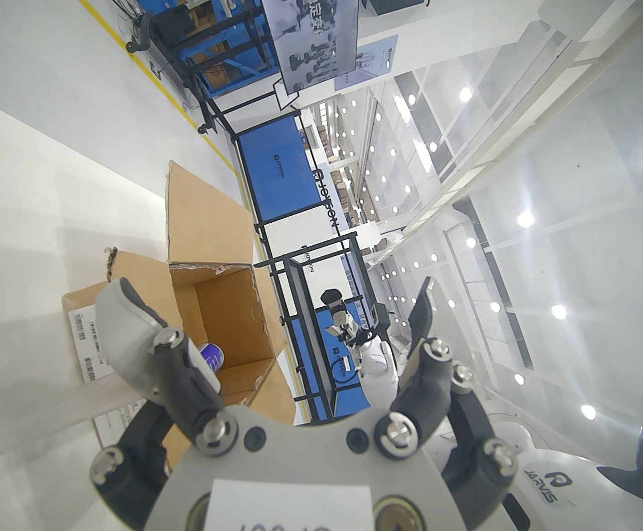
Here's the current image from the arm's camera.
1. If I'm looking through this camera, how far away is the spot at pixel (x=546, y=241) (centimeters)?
365 cm
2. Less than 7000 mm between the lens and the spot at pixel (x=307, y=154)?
Yep
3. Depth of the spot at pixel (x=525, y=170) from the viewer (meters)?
3.75 m
